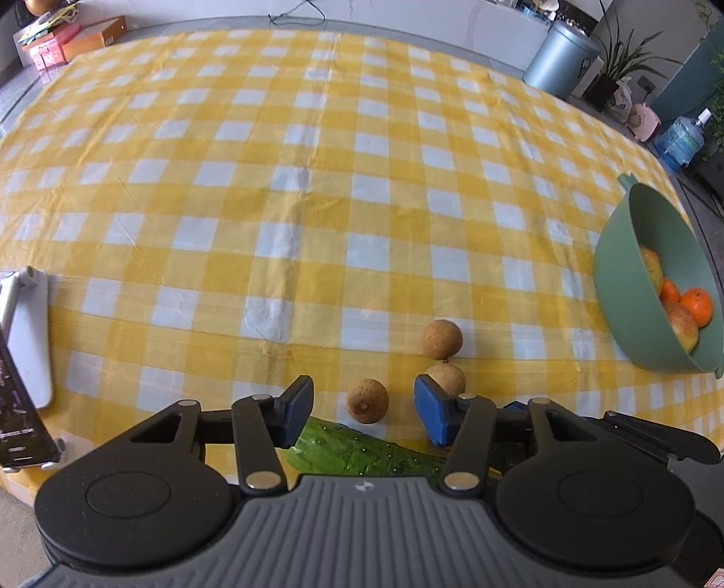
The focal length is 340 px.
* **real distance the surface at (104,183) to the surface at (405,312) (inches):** 11
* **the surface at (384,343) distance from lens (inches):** 8
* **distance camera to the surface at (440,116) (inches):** 12
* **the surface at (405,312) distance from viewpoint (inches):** 9
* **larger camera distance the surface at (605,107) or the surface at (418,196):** surface at (605,107)
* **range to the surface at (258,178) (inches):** 10
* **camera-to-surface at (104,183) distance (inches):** 9
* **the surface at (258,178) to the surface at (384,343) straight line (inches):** 6
